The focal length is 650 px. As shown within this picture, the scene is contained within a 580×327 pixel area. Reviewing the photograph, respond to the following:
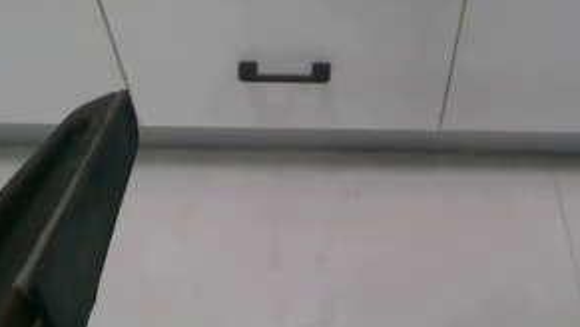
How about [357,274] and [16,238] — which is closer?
[16,238]

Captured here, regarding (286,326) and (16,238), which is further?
(286,326)

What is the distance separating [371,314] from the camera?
0.78m

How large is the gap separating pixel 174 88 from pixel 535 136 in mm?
481

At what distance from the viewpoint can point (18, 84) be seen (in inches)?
30.70

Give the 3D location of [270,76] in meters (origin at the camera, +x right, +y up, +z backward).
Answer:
(-0.022, 0.096, -0.727)

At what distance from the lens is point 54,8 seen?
0.69 meters

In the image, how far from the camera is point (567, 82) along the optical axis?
74.6cm

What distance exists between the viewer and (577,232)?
0.83m

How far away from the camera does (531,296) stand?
787mm

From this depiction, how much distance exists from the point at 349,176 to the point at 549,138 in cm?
28.0

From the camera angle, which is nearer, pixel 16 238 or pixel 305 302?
pixel 16 238

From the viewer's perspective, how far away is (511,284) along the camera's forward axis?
796 millimetres

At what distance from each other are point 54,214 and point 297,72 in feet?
2.18

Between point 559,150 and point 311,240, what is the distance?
1.241 feet

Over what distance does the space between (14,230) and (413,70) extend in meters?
0.68

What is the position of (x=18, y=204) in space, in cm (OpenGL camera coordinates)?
(-3.9, -0.6, -9.6)

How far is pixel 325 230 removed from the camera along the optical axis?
33.44 inches

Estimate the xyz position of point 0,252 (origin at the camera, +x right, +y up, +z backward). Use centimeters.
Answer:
(-3.9, -1.2, -9.0)

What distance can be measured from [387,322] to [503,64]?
0.33m

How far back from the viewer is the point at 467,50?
0.71 m
